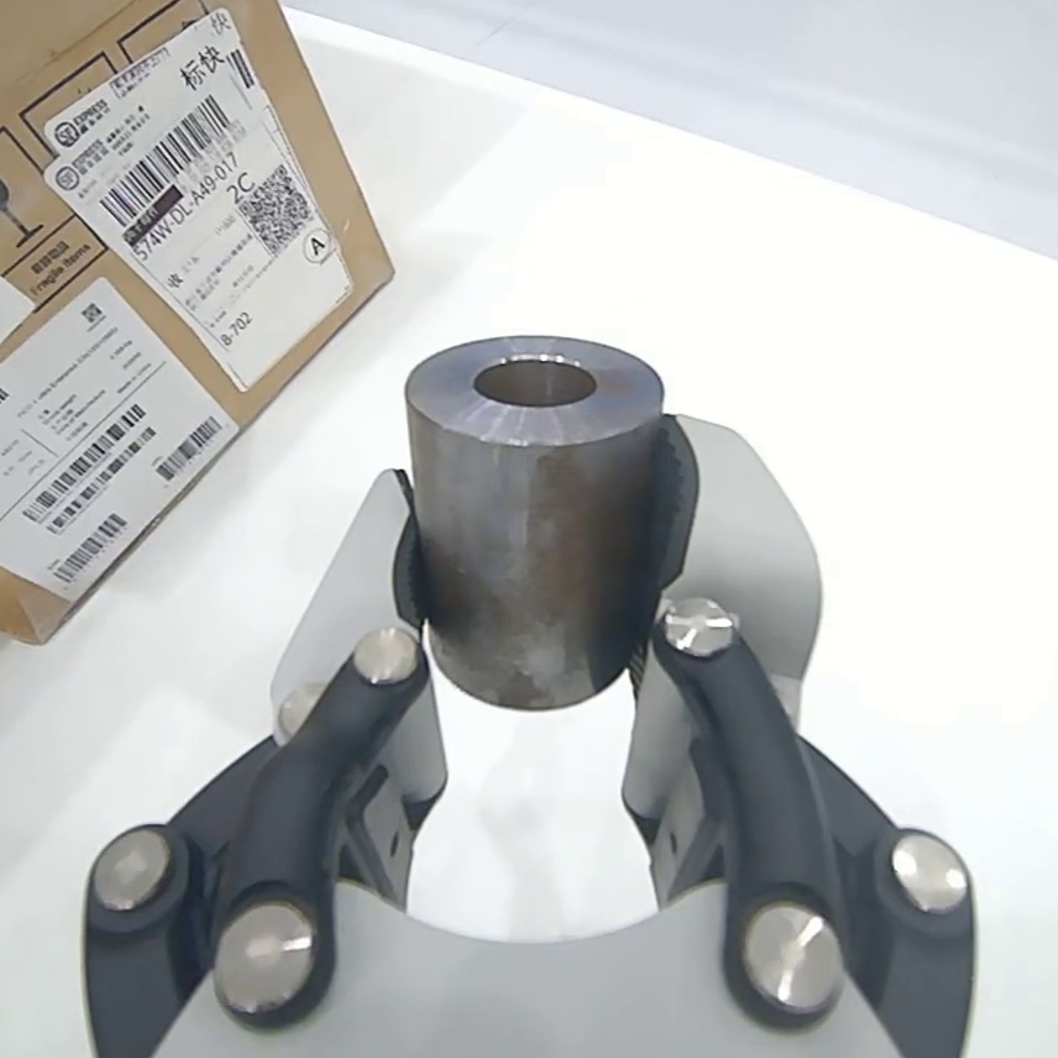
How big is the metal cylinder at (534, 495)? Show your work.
Physical span ~ 5.7 cm
Edge pixels: (534, 338), (534, 709)
Span in pixels = 709 - 338 = 371 px
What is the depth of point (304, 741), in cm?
7.5
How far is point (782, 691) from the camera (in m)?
0.09
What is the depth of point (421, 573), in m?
0.11
